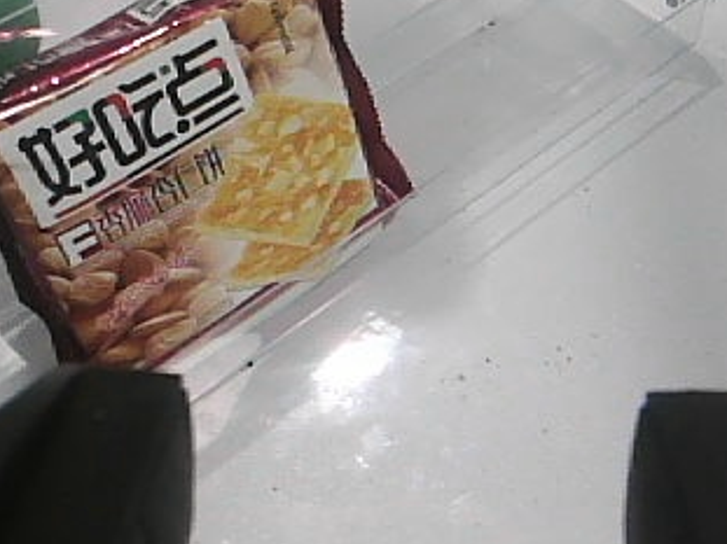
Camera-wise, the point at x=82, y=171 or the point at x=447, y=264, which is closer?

The point at x=82, y=171

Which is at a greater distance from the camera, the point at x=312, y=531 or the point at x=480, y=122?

The point at x=480, y=122

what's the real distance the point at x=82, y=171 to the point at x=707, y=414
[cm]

Roughly 27.9 cm

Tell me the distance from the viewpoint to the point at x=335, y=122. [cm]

Roughly 40.9 cm

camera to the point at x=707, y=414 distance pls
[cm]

Roughly 10.6 cm

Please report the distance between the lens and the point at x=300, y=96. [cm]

Roughly 39.4 cm

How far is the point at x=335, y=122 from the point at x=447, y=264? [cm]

Roughly 8.0 cm

